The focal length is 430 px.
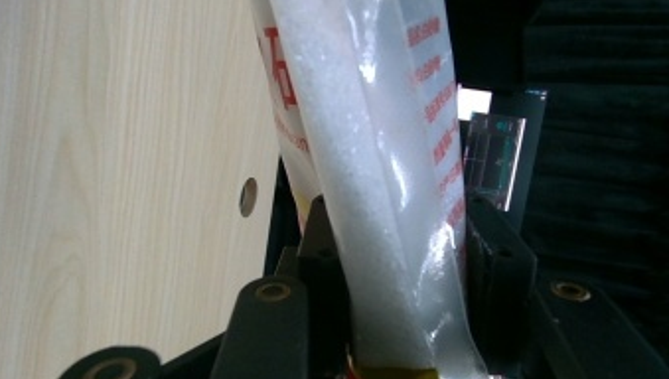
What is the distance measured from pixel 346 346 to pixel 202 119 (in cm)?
35.4

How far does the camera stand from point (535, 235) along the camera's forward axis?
1.771 metres

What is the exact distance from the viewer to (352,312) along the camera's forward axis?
77 millimetres

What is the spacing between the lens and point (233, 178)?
1.572 ft

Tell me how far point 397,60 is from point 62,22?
0.249 meters

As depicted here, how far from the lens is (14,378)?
254 millimetres

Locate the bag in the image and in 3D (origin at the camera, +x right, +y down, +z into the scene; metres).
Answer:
[377,109], at (0.007, -0.013, 0.069)

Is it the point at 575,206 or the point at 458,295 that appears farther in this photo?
the point at 575,206

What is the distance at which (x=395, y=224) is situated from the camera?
71 millimetres

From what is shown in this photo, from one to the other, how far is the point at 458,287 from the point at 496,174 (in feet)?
5.185

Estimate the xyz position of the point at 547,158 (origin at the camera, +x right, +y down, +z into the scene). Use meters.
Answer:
(0.888, -0.128, 1.732)

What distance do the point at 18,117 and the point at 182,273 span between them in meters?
0.214

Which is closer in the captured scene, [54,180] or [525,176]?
[54,180]

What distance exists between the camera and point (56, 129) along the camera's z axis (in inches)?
10.01

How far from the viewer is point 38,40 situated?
235 mm

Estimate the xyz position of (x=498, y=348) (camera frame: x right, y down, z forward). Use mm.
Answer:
(31, 30, 78)

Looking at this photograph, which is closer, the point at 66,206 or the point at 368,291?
the point at 368,291

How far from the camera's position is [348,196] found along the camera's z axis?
0.233ft
